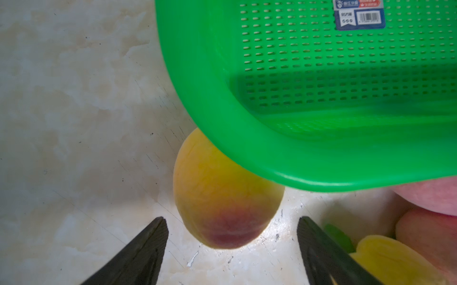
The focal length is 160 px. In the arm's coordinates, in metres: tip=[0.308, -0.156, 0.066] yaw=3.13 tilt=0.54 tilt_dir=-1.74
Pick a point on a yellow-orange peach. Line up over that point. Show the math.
Yellow-orange peach: at (222, 197)
Going straight down, the gripper lands at: (229, 227)
Offset right in the image ≈ -0.005 m
Offset up in the image ≈ 0.021 m
Image right, in the arm's axes = (cos(yaw), sin(yaw)) = (cos(3.13), sin(3.13)) = (-1.000, 0.012)
Image up, in the arm's axes = (-sin(yaw), cos(yaw)) = (-0.012, -1.000)
Move = offset right × image right + offset up × image up = -0.005 × (-1.000, 0.012) + 0.021 × (-0.012, -1.000) = (0.005, -0.021) m
New position = tip + move = (0.308, -0.156) + (0.005, -0.021) = (0.313, -0.177) m
Length of the move = √(0.005² + (-0.021)²) = 0.022 m
Lined up before moving (within 0.02 m)? 0.022 ≥ 0.02, so no
